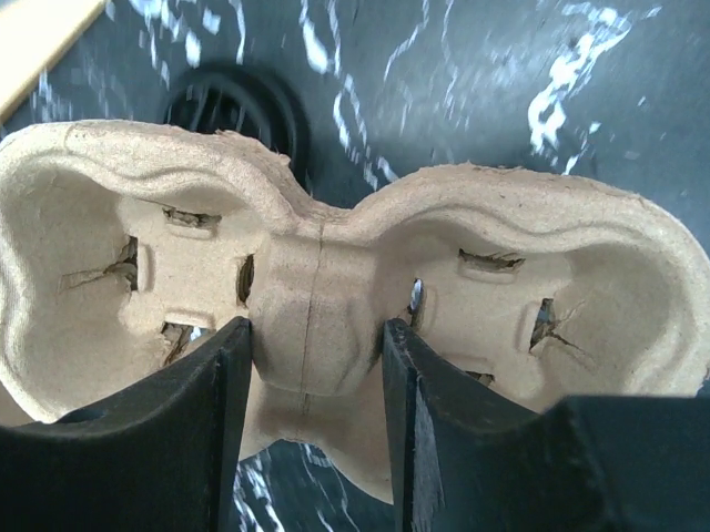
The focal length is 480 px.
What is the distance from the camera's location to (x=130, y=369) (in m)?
0.173

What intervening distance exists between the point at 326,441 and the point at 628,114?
204 mm

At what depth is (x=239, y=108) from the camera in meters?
0.248

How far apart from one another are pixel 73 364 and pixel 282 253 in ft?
0.306

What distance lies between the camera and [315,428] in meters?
0.152

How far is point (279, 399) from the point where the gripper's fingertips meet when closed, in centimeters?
2.7

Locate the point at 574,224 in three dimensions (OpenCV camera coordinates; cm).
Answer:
(5.6, -1.1, 12.3)

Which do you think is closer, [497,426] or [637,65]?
[497,426]

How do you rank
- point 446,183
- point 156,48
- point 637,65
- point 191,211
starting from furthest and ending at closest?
point 156,48
point 637,65
point 191,211
point 446,183

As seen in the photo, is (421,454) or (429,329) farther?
(429,329)

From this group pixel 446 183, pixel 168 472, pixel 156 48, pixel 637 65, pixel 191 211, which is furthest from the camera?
pixel 156 48

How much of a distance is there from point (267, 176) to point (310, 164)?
151mm

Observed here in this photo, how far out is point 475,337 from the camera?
17.5 centimetres

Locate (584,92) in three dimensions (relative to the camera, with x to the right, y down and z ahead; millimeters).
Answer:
(110, -83, 233)

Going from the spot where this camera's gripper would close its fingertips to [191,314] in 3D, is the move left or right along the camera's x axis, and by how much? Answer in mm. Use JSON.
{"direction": "left", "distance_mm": 51}

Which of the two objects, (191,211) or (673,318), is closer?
(673,318)

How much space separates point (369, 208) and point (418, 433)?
67 millimetres

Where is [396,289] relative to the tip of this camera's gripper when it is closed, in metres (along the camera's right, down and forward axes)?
(0.026, -0.011, 0.009)

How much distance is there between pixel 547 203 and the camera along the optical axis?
0.123 meters

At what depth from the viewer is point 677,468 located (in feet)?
0.102

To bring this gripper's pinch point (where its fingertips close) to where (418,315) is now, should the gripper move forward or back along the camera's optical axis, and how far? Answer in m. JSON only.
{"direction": "forward", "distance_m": 0.028}

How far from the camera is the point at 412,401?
0.286 feet

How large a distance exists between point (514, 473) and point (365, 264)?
0.306 feet

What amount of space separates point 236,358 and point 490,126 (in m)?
0.190

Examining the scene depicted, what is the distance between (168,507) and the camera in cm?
6.8

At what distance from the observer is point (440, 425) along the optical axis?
67 millimetres

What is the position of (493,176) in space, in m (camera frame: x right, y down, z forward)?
(0.036, -0.023, 0.127)
